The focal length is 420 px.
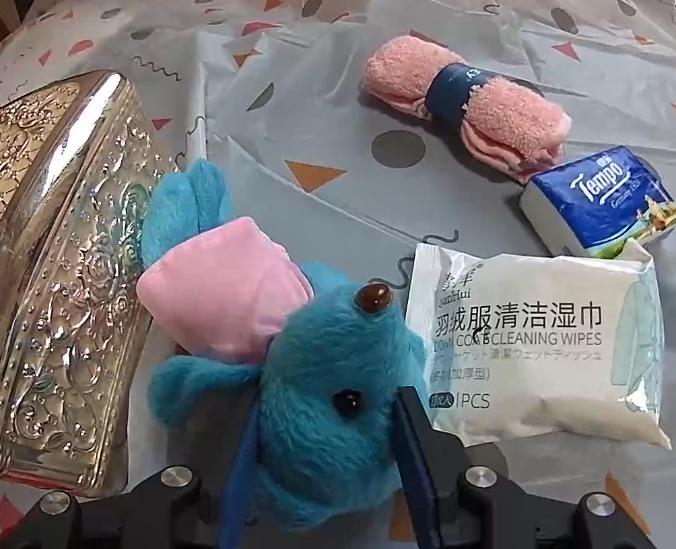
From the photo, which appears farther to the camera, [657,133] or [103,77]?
[657,133]

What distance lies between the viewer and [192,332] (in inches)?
4.74

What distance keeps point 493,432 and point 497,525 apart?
0.071 meters

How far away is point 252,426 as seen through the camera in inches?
3.87

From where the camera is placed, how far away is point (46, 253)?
0.111 meters

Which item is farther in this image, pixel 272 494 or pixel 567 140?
pixel 567 140

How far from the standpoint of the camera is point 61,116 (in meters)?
0.127

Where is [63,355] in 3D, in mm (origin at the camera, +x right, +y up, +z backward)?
(-93, -27, -116)

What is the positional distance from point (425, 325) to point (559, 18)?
1.077ft

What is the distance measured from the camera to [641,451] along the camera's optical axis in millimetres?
127

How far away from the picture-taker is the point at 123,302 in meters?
0.150

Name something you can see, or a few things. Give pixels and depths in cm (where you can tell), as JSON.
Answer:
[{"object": "blue band", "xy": [456, 107]}, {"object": "gold tissue box", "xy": [20, 282], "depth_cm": 10.0}, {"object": "wipes pack", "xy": [532, 350], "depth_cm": 12.9}, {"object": "blue Tempo tissue pack", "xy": [602, 202], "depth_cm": 16.0}]

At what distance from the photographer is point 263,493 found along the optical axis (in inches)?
4.06

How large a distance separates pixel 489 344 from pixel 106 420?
14.6 centimetres

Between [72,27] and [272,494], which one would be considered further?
[72,27]

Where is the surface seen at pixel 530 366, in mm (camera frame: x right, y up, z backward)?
(65, -31, -127)

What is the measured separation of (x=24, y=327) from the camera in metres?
0.099

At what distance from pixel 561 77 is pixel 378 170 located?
0.551 ft
